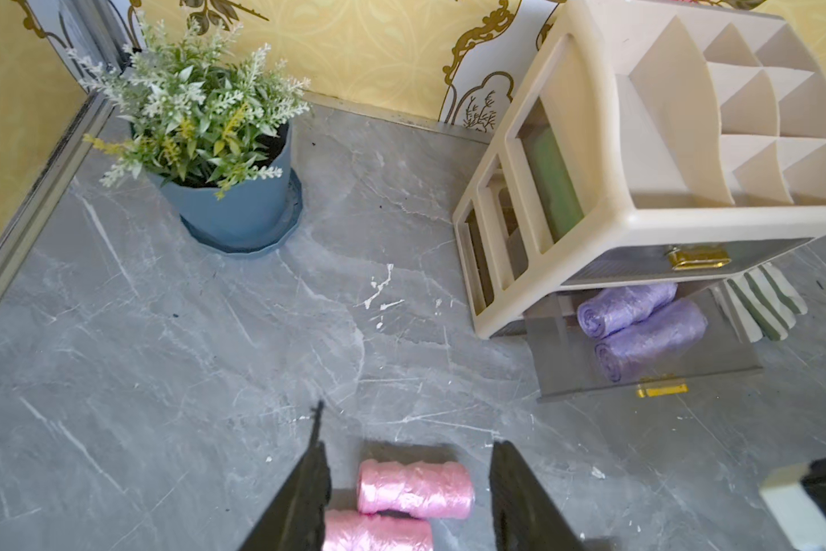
> From the camera's view, which side of the pink roll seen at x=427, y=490 should you push, left or right, to slide it toward the potted plant?
Right
> If we cropped this photo down to only its left half, would the potted plant still be in it?
Yes
